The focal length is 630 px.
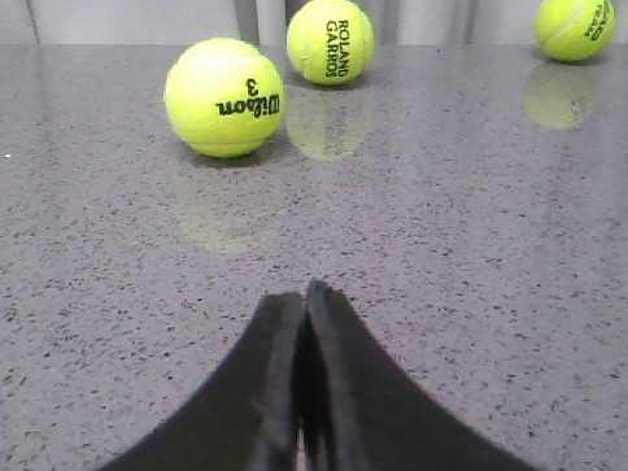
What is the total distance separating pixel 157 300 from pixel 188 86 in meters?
0.136

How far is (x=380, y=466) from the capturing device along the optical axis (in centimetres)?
6.7

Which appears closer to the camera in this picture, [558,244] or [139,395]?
[139,395]

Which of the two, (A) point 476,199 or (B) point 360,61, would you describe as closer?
(A) point 476,199

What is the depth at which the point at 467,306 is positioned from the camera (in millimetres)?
253

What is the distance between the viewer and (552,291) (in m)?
0.264

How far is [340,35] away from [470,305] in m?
0.278

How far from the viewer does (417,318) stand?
24.6cm

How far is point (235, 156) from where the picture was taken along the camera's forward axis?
1.206 ft

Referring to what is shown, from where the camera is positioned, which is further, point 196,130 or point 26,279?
point 196,130

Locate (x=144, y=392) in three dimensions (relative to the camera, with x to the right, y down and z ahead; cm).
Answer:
(-5.5, 5.1, 21.1)

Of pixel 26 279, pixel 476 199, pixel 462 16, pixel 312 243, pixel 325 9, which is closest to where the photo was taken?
pixel 26 279

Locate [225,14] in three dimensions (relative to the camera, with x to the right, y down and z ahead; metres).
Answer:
(-0.087, -0.217, 0.612)

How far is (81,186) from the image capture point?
34.1 centimetres

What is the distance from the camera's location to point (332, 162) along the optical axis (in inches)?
14.68

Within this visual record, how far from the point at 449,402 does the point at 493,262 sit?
0.090m

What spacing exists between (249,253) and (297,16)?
26.4cm

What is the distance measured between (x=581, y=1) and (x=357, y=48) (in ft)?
0.683

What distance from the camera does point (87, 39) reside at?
614 mm

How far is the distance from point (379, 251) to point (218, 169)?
0.395 ft

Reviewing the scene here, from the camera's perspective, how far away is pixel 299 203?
12.86 inches

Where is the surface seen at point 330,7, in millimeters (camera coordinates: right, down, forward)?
(12, -172, 470)

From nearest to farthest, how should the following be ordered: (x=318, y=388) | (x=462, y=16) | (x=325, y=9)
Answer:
(x=318, y=388) < (x=325, y=9) < (x=462, y=16)
